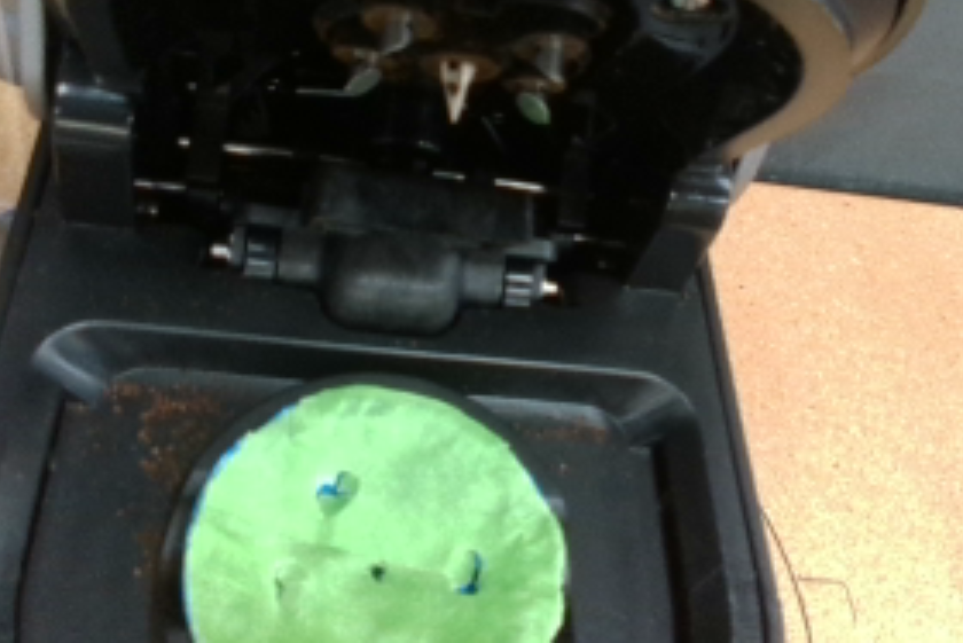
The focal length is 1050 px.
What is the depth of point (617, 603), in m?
0.16
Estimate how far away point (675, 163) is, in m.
0.17
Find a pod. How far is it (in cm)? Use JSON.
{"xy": [373, 531], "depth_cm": 14.7}
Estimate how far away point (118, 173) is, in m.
0.16
